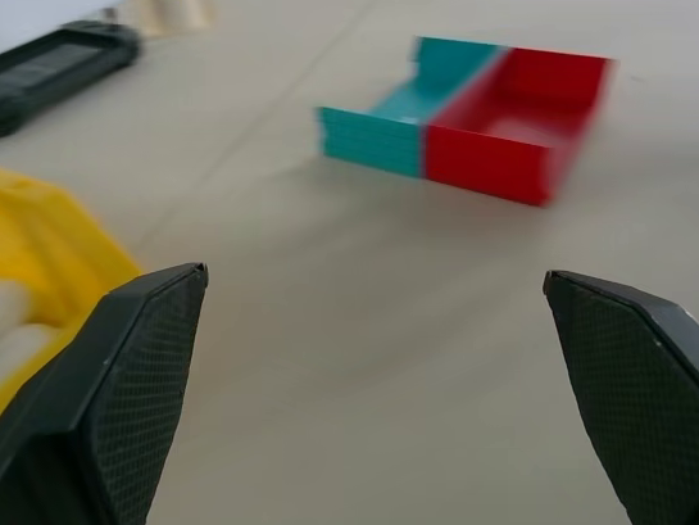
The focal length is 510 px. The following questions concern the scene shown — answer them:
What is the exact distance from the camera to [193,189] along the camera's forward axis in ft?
1.206

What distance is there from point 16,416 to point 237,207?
0.297 metres

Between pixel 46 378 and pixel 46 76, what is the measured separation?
0.554 m

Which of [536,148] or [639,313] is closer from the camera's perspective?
[639,313]

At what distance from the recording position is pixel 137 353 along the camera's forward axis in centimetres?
6.8

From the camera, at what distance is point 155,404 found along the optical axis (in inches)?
2.89

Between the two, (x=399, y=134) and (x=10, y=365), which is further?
(x=399, y=134)

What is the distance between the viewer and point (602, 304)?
0.083 metres

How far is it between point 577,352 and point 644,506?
0.088 ft

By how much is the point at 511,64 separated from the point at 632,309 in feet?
1.225

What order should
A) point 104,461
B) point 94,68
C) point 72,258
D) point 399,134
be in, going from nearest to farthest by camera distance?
1. point 104,461
2. point 72,258
3. point 399,134
4. point 94,68

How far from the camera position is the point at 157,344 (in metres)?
0.075

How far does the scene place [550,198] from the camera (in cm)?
31.2

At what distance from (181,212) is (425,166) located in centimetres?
16.8

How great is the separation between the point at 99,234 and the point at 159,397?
0.507ft

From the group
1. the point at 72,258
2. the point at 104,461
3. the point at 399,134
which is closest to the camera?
the point at 104,461

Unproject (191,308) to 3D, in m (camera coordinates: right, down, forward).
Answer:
(-0.028, 0.008, 0.091)

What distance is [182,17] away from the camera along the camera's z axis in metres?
0.657

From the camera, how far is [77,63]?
1.723ft

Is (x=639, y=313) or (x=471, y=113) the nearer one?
(x=639, y=313)

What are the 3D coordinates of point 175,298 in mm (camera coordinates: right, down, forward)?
(-29, 6, 83)

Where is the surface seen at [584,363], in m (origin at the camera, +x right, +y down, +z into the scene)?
(0.041, 0.018, 0.089)

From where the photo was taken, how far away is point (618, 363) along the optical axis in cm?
7.8
